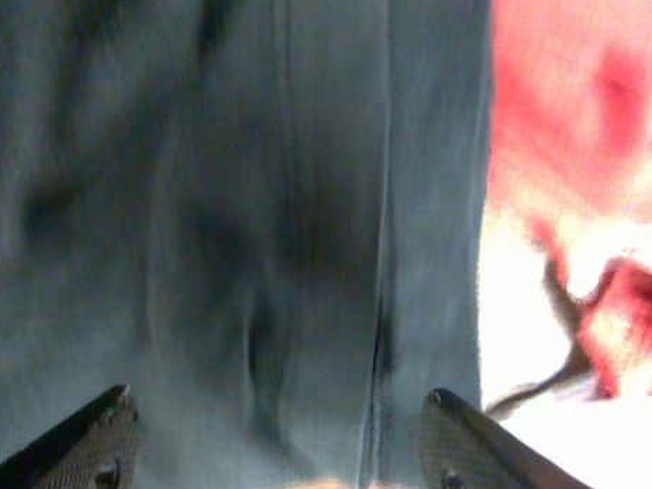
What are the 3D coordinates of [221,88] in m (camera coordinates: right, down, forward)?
(-0.029, -0.044, 0.125)

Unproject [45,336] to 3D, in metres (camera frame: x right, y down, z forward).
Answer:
(-0.093, 0.030, 0.142)

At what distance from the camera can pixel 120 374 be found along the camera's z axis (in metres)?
0.14

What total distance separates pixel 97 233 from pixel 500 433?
120 mm

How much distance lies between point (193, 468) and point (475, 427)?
0.11m

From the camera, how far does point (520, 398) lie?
13.4 centimetres

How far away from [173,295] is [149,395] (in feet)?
0.12

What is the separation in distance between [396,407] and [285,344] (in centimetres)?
3.7

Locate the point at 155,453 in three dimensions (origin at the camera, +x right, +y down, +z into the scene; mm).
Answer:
(-57, 70, 148)

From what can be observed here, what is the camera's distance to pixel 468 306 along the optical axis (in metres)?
0.13

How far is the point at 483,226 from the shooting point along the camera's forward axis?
0.416 feet

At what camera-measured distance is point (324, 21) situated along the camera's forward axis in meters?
0.12

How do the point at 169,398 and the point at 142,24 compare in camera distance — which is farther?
the point at 169,398

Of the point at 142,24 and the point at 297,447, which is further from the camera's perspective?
the point at 297,447

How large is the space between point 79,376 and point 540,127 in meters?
0.15

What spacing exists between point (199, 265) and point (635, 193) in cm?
11.0

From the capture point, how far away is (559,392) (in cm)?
13.1

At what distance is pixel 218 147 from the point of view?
12.9 centimetres

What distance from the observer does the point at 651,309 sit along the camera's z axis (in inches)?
4.52

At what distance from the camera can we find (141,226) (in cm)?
13.5
